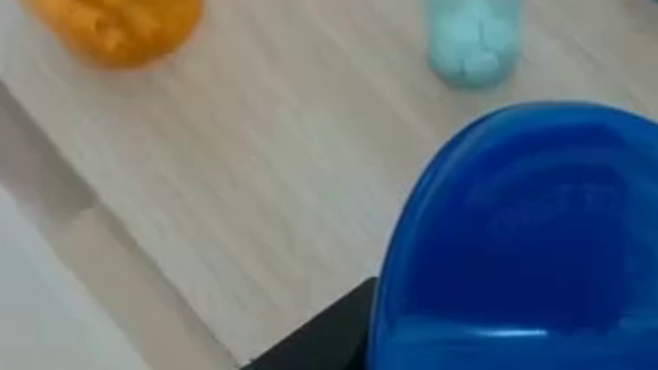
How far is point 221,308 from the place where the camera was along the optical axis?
162 millimetres

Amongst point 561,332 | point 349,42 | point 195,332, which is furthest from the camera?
point 195,332

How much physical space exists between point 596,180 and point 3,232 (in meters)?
0.202

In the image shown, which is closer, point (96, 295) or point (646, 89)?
point (646, 89)

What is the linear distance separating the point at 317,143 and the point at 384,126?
0.055 feet

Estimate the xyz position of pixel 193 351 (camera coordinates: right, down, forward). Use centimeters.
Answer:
(-3.7, 4.7, 20.7)

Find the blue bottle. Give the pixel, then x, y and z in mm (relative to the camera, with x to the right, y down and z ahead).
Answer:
(578,338), at (26, 16, 70)

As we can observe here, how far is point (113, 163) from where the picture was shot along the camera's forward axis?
0.182 meters

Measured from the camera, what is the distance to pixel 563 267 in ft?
0.238

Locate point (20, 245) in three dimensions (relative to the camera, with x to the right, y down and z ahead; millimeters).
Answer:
(-90, 18, 229)

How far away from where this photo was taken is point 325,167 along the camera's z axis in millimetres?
171

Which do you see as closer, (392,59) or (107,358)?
(392,59)

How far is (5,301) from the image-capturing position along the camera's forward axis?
0.729 ft

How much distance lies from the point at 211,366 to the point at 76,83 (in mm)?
84

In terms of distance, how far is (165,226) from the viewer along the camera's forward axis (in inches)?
6.79

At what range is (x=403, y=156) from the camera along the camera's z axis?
16.9 cm

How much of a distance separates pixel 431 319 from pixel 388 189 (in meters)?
0.093

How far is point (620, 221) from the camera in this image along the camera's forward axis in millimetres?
72
